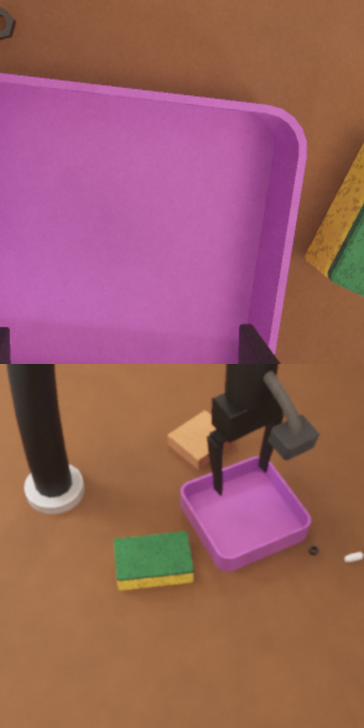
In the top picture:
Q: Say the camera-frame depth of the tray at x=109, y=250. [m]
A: 0.230
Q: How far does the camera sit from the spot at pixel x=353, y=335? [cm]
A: 25.8
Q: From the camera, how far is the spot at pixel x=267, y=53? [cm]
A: 22.7
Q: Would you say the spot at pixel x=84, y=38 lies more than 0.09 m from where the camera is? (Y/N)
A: Y
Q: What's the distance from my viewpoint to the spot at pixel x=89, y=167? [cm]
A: 22.1
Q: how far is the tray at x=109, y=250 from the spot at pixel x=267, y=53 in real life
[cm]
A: 12.3
